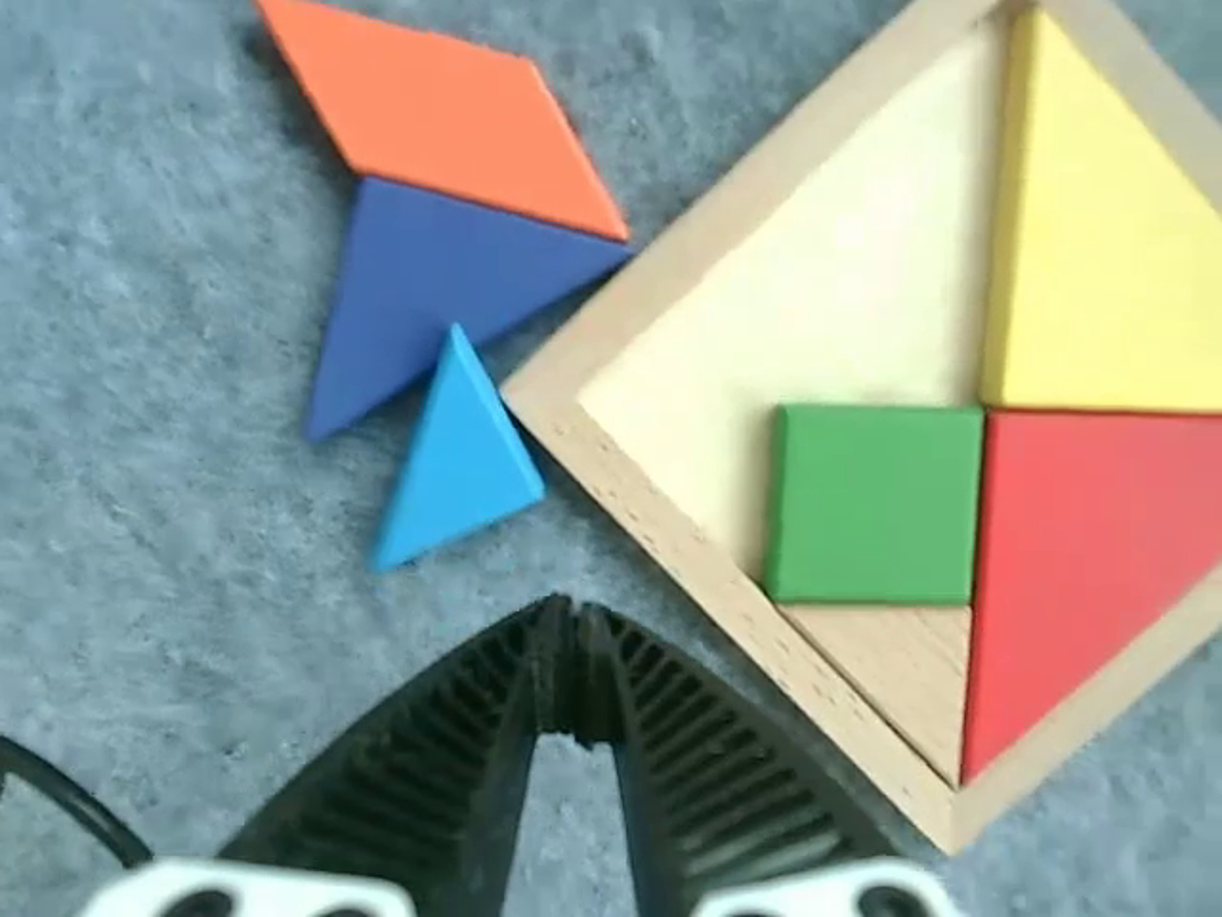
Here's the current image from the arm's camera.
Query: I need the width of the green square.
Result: 4 cm
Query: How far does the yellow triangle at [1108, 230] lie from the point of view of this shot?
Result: 15 cm
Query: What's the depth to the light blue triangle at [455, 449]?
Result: 15 cm
